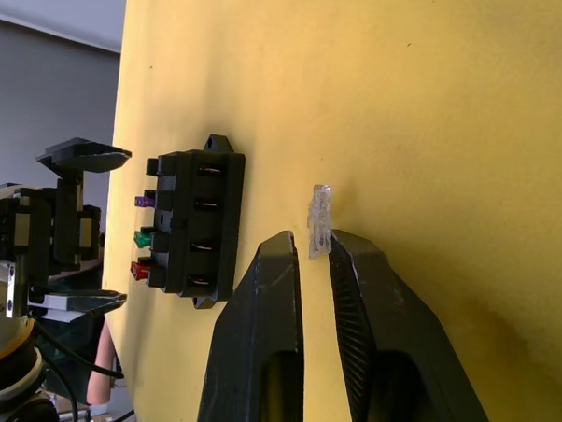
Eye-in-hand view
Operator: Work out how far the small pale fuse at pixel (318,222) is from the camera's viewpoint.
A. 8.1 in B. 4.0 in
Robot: B.
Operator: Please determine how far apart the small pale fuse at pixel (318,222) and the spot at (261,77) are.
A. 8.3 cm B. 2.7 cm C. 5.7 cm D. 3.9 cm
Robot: A.
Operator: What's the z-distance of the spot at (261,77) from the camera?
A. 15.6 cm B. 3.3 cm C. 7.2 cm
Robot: A.
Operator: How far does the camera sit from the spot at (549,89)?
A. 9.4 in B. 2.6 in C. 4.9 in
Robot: B.
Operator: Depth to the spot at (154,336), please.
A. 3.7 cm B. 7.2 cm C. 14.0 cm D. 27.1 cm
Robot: D.
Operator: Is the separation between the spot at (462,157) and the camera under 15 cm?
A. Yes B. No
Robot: A.
